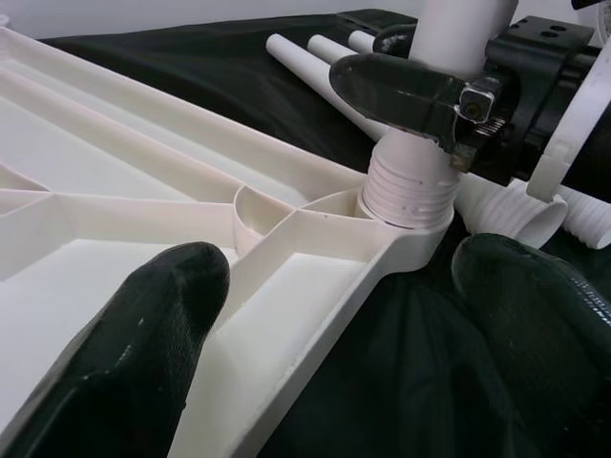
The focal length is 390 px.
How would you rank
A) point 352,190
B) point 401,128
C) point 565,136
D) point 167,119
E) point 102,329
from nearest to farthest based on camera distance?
1. point 102,329
2. point 565,136
3. point 401,128
4. point 352,190
5. point 167,119

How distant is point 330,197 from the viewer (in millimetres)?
208

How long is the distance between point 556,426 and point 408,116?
0.422 feet

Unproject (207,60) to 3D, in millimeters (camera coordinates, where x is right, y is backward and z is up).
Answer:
(-113, -430, 188)

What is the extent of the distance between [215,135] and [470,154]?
0.583 ft

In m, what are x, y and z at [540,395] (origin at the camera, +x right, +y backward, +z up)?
(0.041, -0.069, -0.030)

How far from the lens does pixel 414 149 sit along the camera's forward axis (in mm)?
179

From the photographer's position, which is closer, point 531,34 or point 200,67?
point 531,34

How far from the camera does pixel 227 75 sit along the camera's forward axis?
40.6 centimetres

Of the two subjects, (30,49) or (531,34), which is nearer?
(531,34)

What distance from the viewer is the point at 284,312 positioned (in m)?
0.171

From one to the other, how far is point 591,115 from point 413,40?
0.263 feet

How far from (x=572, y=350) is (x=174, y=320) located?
2.64 inches

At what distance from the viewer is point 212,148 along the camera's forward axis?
0.902 ft

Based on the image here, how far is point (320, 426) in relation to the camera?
0.146m

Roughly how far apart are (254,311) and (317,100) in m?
0.284

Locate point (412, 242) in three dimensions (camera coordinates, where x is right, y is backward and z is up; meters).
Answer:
(0.054, -0.202, -0.007)

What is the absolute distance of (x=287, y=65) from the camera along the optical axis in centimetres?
44.1

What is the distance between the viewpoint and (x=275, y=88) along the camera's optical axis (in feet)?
1.308

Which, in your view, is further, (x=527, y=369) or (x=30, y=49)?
(x=30, y=49)

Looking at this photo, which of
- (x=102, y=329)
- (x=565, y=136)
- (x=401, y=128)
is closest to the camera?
(x=102, y=329)

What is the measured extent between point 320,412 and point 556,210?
0.184 meters

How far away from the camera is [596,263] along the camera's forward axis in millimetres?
246
